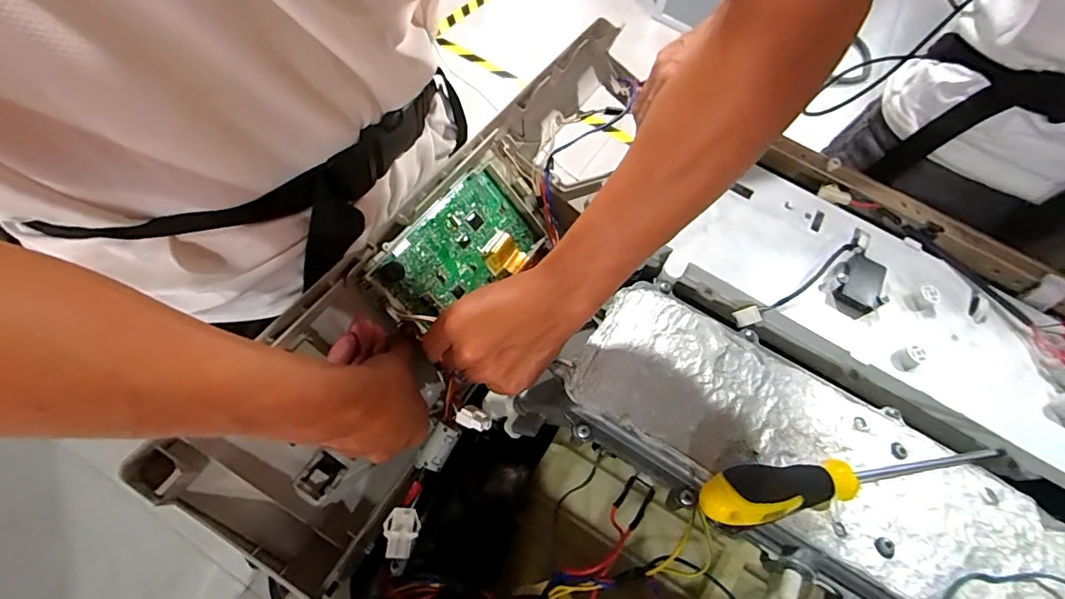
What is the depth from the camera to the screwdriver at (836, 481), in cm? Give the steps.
Edge pixels: (714, 475), (1005, 455)
True size across the view ≈ 18.8 cm
Apparent size = √((1005 - 714)² + (475 - 455)²) = 292 px
Focal length ≈ 490 px
Distance from the camera = focal length × true size / apparent size = 490 × 18.8 / 292 = 31.5 cm
